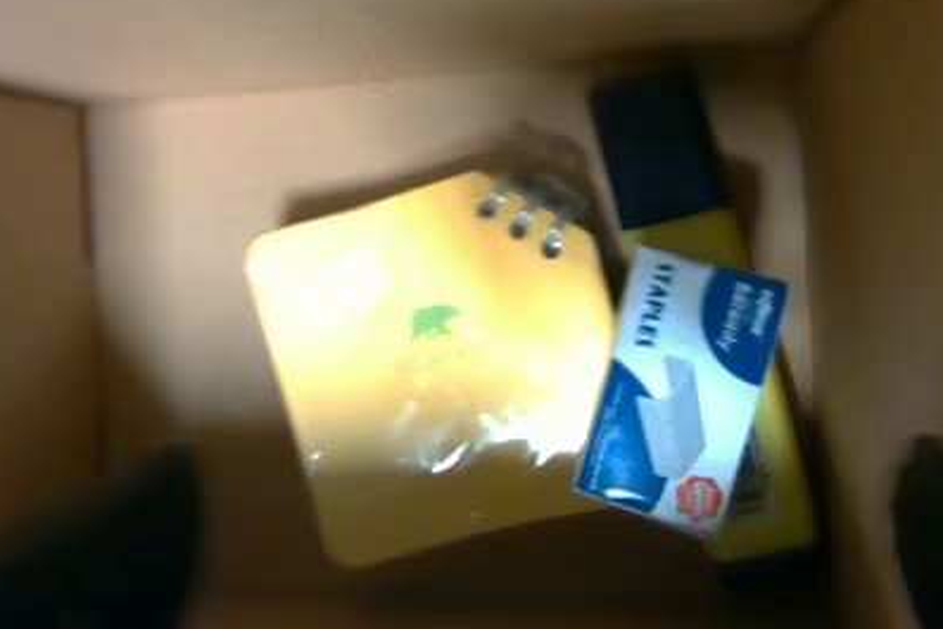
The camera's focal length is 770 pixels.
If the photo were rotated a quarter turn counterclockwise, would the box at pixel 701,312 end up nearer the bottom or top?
top
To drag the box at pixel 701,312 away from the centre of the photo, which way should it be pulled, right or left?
right
